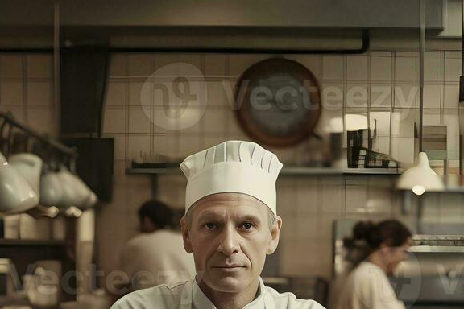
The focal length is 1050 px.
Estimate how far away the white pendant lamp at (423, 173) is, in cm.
669.9
